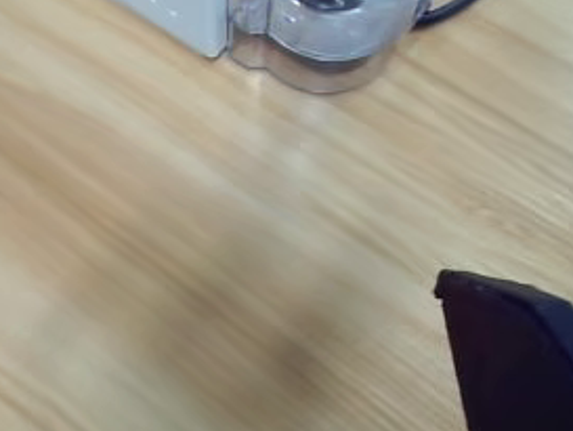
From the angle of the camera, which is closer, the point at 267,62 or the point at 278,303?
the point at 278,303

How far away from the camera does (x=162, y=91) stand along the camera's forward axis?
30.1 cm

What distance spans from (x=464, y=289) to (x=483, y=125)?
0.204 meters

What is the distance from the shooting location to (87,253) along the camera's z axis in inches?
10.59

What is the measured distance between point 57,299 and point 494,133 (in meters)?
0.207

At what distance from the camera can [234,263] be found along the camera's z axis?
27.2 centimetres

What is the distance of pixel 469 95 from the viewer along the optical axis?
1.021 feet

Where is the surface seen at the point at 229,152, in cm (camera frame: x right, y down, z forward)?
(-2.6, -2.8, 29.2)

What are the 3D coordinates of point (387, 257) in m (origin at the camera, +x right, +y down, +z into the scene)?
(0.043, 0.019, 0.279)

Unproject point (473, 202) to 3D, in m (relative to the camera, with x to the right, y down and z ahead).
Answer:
(0.080, -0.004, 0.291)

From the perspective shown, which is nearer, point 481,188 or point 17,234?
point 17,234

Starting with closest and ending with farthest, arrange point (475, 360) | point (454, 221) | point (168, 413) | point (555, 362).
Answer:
point (555, 362) < point (475, 360) < point (168, 413) < point (454, 221)

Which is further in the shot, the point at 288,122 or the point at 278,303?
the point at 288,122

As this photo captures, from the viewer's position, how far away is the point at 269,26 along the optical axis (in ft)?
0.917

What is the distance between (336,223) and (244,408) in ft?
0.296

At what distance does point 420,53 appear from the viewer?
0.318 m

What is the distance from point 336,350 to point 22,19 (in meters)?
0.220

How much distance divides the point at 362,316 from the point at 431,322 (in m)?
0.028

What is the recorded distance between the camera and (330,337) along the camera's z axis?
264 mm

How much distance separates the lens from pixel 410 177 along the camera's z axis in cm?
29.4

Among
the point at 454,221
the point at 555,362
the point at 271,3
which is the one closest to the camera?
the point at 555,362

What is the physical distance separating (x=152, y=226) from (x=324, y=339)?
3.56 inches

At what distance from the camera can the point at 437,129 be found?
304mm
